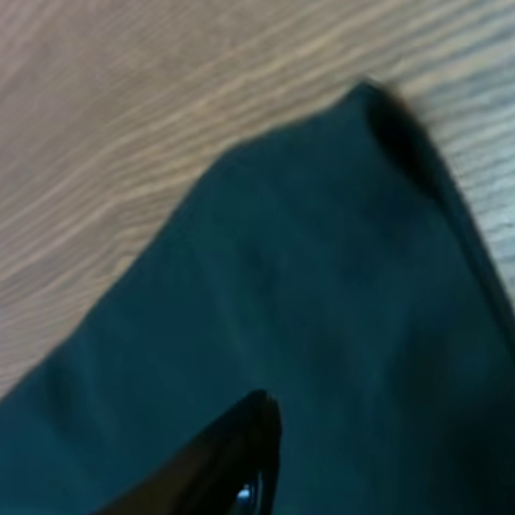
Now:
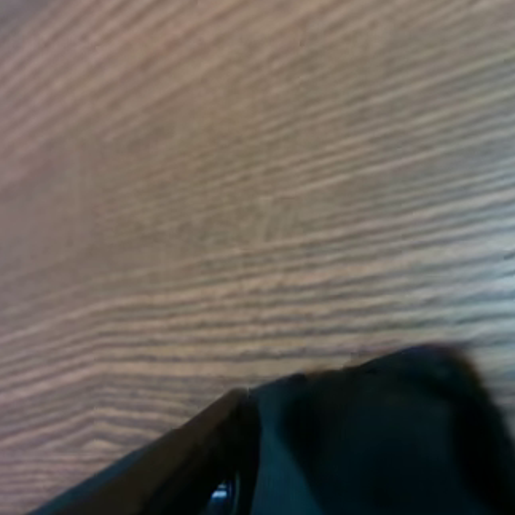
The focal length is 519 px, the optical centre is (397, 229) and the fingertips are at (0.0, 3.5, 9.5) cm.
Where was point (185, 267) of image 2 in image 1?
[170, 93]
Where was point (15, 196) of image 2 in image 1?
[22, 82]
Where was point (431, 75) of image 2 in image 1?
out of view
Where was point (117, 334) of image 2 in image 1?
[124, 167]
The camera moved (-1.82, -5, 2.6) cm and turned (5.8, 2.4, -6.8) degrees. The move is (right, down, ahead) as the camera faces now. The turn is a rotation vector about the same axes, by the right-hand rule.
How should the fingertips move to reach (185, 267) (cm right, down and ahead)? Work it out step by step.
In image 1: (170, 93)
Lens distortion: small
With the camera's turn undone = (170, 93) rotated by (-5.8, -2.4, 6.8) degrees = (164, 119)
Parallax in y = 119 − 267 = -148 px
Pixels from centre = 119 − 229 = -110 px
Depth = (focal length × move down − pixels from centre × move ahead) ÷ parallax = (519 × (-5) − (-110) × 2.6) ÷ (-148) = (-2595 − (-286)) ÷ (-148) = -2309 ÷ (-148) = 15.6 cm
Right of the camera = (x − centre x) × depth ÷ focal length = (185 − 397) × 15.6 ÷ 519 = -6.4 cm
Down from the camera = (y − centre y) × depth ÷ focal length = (267 − 229) × 15.6 ÷ 519 = 1.1 cm
Offset = (right, down, depth) − fingertips = (-6.4, 1.1, 15.6) − (0.0, 3.5, 9.5) = (-6.4, -2.4, 6.1) cm
Between the fingers? no
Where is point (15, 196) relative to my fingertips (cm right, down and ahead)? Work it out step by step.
In image 1: (22, 82)
Lens distortion: small
With the camera's turn undone = (22, 82) rotated by (-5.8, -2.4, 6.8) degrees = (16, 89)
Parallax in y = 89 − 196 = -107 px
Pixels from centre = 89 − 229 = -140 px
Depth = (focal length × move down − pixels from centre × move ahead) ÷ parallax = (519 × (-5) − (-140) × 2.6) ÷ (-107) = (-2595 − (-364)) ÷ (-107) = -2231 ÷ (-107) = 20.9 cm
Right of the camera ≈ -15.6 cm
Down from the camera ≈ -1.3 cm
Offset = (right, down, depth) − fingertips = (-15.6, -1.3, 20.9) − (0.0, 3.5, 9.5) = (-15.6, -4.8, 11.4) cm
Between the fingers? no
